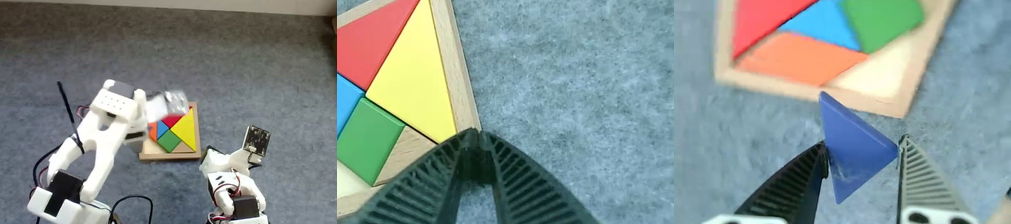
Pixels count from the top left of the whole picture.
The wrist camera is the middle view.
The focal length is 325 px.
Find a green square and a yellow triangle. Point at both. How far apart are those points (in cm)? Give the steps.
Green square: at (369, 136), depth ~ 17.0 cm
Yellow triangle: at (412, 84), depth ~ 17.0 cm
Gap across the image ~ 3.5 cm
Depth gap = 17.0 - 17.0 = 0.0 cm
Total distance = sqrt(gap across the image**2 + depth gap**2) = sqrt(3.5**2 + 0.0**2) = 3.5 cm
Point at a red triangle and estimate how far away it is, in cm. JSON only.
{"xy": [369, 40], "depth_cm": 18.9}
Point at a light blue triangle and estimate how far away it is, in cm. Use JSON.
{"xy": [343, 101], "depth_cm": 18.3}
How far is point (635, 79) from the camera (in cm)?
14.2
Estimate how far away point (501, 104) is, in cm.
16.0
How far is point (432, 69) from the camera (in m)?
0.168
